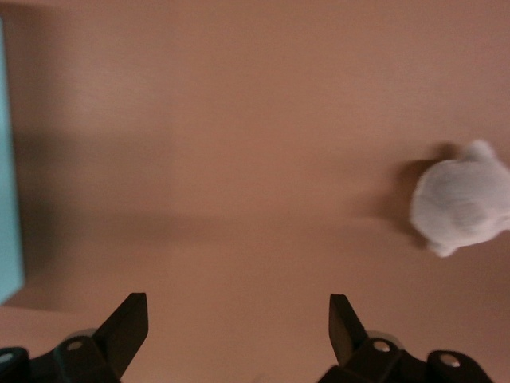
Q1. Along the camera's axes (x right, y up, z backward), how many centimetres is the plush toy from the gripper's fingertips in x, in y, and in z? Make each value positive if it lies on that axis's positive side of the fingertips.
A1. (18.8, 5.9, -10.4)

